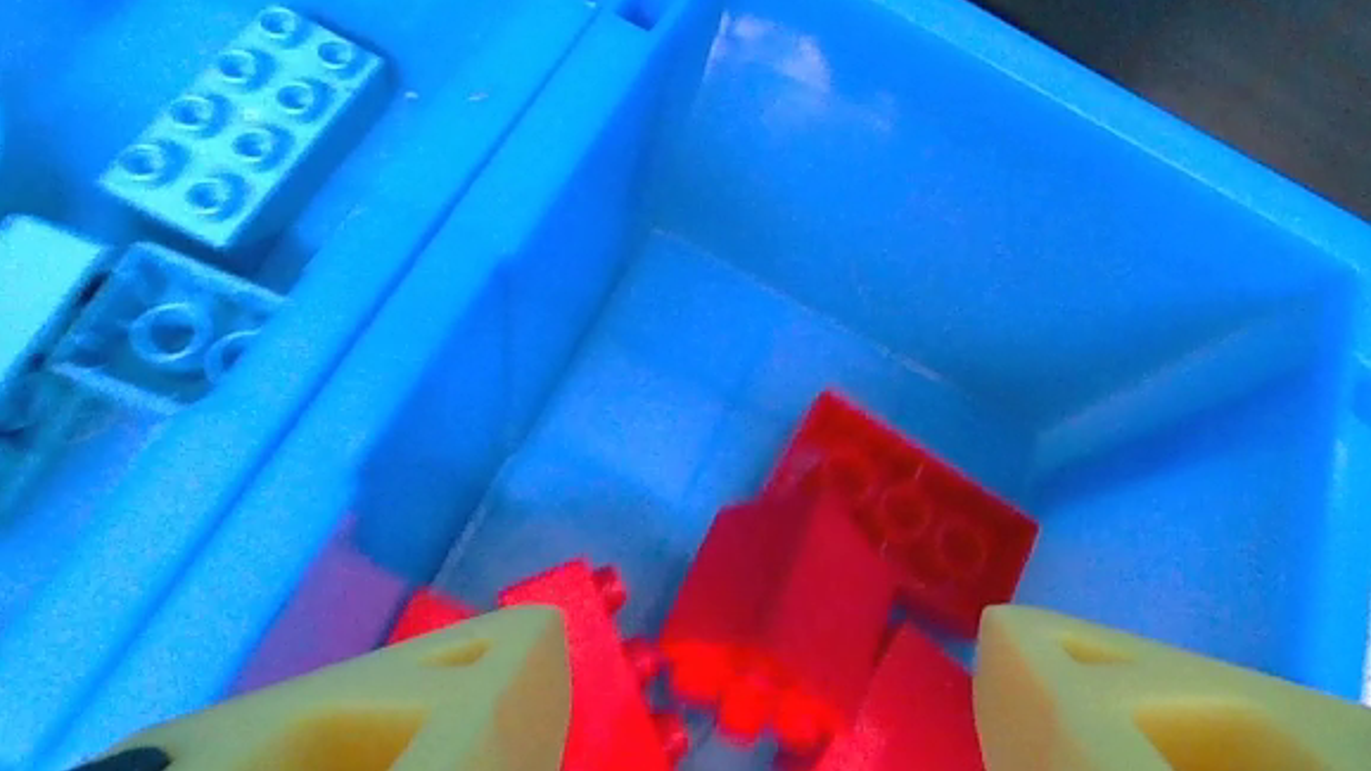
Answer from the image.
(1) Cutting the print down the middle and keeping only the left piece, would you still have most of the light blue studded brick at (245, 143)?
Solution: Yes.
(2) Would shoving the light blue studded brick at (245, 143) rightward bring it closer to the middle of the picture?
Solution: Yes.
